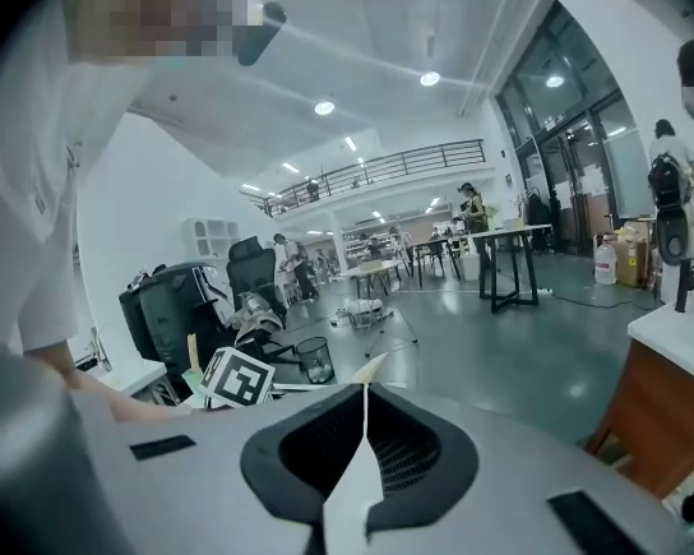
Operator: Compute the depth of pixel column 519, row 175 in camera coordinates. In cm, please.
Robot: The camera is 372.7cm from pixel column 519, row 175.
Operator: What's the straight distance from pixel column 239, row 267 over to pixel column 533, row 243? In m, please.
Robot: Straight line: 5.991m.
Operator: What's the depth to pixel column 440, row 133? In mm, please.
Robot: That's 4996mm.
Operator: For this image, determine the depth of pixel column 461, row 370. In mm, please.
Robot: Roughly 973mm from the viewpoint.
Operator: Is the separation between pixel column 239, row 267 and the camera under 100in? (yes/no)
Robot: yes
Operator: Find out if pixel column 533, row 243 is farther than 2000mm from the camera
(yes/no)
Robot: yes
